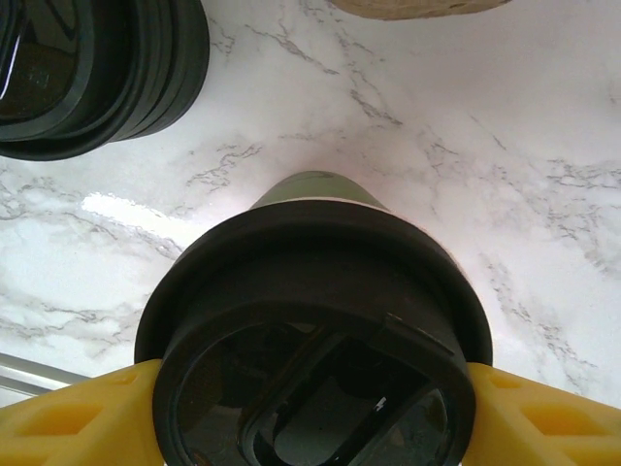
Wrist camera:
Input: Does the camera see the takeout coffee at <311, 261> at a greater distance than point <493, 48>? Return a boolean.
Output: false
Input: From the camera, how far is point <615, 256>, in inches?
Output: 8.2 inches
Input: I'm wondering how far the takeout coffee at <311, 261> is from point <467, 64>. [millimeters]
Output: 151 millimeters
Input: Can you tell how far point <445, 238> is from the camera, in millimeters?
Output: 207 millimeters
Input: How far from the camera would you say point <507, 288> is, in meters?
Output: 0.216 meters
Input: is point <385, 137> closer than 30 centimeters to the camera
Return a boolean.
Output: true
